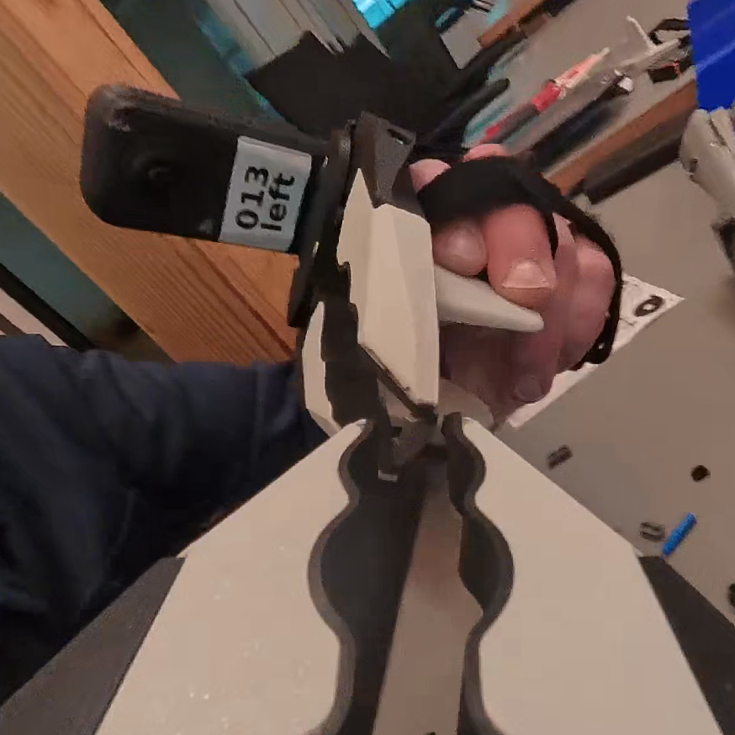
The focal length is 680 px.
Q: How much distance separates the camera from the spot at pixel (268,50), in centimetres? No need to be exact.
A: approx. 472 cm
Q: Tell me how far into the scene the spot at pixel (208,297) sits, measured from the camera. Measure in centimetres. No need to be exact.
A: approx. 86 cm
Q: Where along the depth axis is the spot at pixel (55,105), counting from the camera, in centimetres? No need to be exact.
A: approx. 79 cm
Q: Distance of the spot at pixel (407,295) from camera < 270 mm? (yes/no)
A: yes
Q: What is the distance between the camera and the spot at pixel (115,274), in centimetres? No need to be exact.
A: approx. 89 cm
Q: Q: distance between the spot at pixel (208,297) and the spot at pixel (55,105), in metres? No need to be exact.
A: approx. 0.24 m
